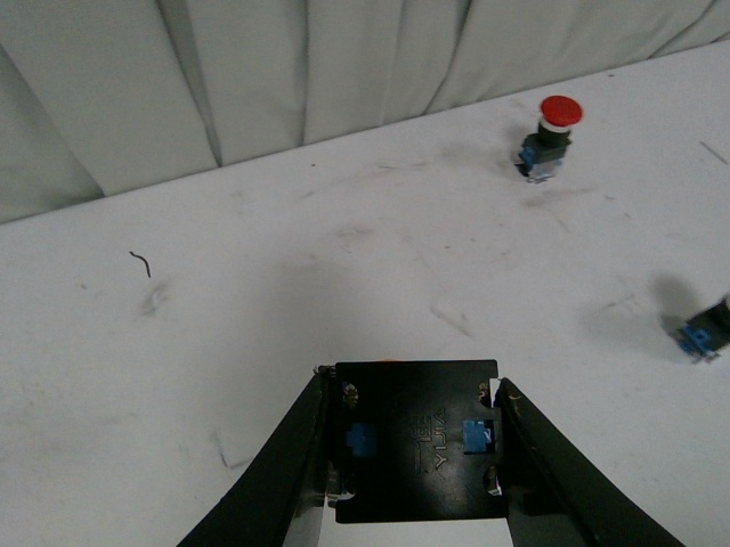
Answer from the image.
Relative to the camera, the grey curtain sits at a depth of 32.6 centimetres.
